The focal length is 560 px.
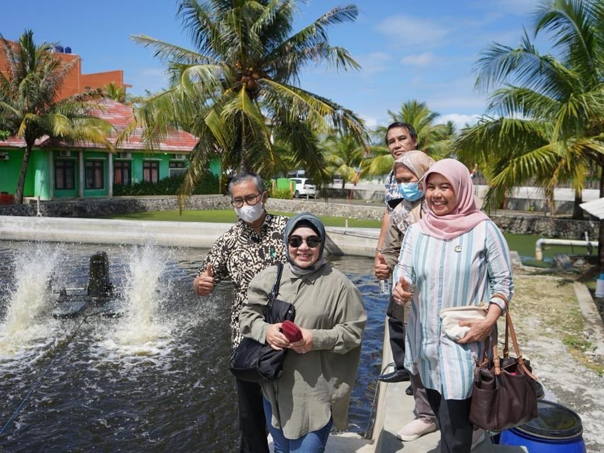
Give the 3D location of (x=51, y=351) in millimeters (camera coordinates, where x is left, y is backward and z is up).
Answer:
(3344, -7606, -1664)

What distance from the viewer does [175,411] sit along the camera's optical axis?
19.1 ft

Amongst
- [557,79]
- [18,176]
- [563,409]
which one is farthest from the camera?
[18,176]

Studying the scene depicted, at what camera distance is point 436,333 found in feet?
9.13

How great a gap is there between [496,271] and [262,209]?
1362mm

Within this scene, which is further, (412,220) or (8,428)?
(8,428)

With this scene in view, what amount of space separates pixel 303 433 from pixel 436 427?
1294mm

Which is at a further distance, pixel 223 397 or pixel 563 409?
pixel 223 397

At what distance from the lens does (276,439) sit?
287 cm

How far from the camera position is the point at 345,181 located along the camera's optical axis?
39.7 meters

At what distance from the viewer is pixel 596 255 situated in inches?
565

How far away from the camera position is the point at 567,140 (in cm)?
1096

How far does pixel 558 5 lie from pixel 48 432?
39.5 ft

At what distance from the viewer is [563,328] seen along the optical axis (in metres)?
7.73

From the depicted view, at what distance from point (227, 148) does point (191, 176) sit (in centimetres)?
127

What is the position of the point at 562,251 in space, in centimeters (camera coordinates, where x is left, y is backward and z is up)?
(-825, -1767, -80)

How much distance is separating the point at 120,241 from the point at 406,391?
15429 mm

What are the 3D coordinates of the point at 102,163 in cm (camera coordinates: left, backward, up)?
(1091, -3109, 345)

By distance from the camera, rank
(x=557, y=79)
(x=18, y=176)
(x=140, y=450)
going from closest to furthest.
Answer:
(x=140, y=450) < (x=557, y=79) < (x=18, y=176)

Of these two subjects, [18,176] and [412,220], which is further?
[18,176]

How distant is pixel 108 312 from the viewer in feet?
31.2

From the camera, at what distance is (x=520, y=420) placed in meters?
2.59

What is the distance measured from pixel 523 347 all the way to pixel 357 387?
2088 mm
